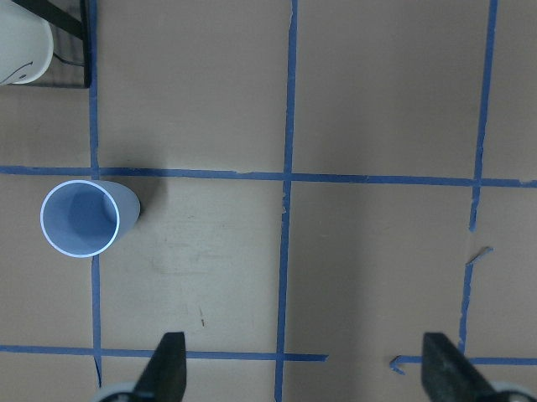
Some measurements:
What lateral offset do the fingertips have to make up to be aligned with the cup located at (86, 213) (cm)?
23.4 centimeters to the left
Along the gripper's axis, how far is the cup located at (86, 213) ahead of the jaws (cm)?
approximately 30.5 centimeters
